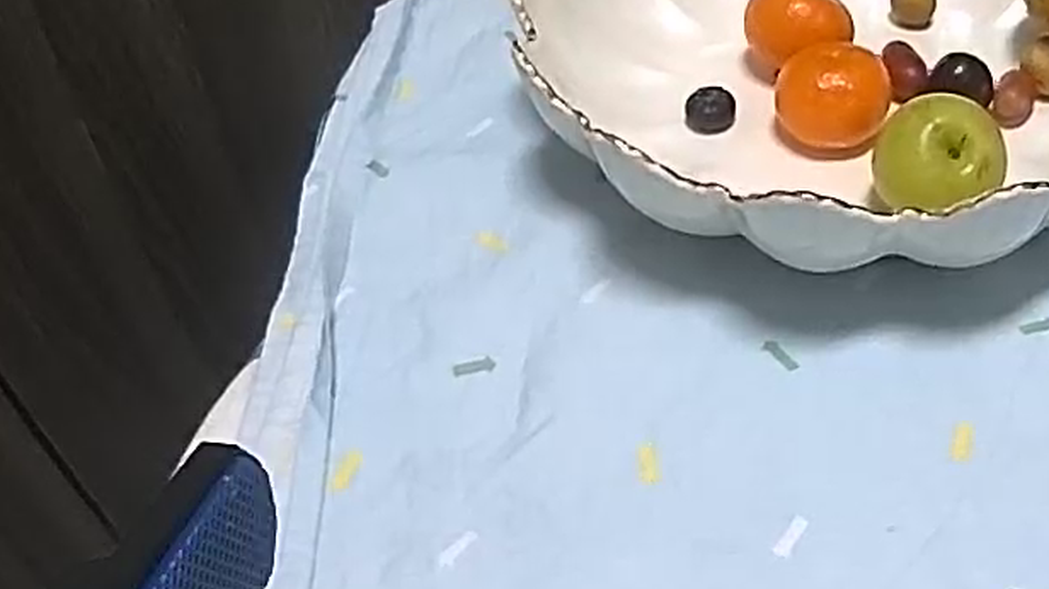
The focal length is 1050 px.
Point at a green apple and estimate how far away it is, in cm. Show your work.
Location: (940, 152)
Edges: (874, 153), (1005, 153)
Size in the image = 1005 - 874 = 131 px
Actual size ≈ 4.6 cm
Distance = focal length * actual size / size in the image = 1050 * 4.6 / 131 = 36.9 cm
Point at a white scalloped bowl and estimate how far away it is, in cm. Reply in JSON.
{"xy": [627, 14], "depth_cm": 46.5}
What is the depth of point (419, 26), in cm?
51.5
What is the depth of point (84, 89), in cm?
52.8
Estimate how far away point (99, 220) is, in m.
0.569
